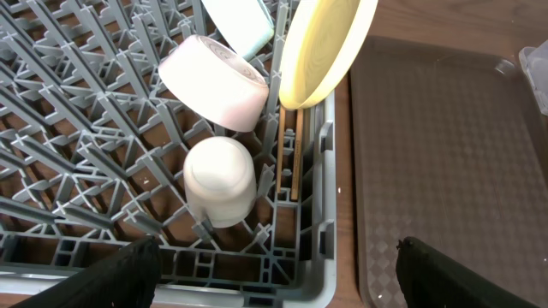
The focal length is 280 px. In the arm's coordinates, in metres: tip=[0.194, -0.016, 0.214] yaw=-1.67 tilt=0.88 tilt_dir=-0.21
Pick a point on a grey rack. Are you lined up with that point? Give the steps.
Grey rack: pixel (99, 133)
Spot straight below the gripper: (246, 269)
Offset right in the picture ≈ -0.179 m
Offset up in the picture ≈ 0.145 m
Picture right, in the arm's axes = (cos(yaw), sin(yaw)) = (cos(-1.67), sin(-1.67)) = (-0.099, -0.995)
Picture up, in the arm's axes = (-sin(yaw), cos(yaw)) = (0.995, -0.099)
Move = offset right · picture right + offset up · picture up = -0.179 · (-0.099, -0.995) + 0.145 · (0.995, -0.099) = (0.162, 0.164) m
Target = tip + move = (0.194, -0.016) + (0.162, 0.164) = (0.356, 0.148) m
Length of the move = √(0.162² + 0.164²) = 0.231 m
Lined up (within 0.02 m)? 0.231 ≥ 0.02, so no
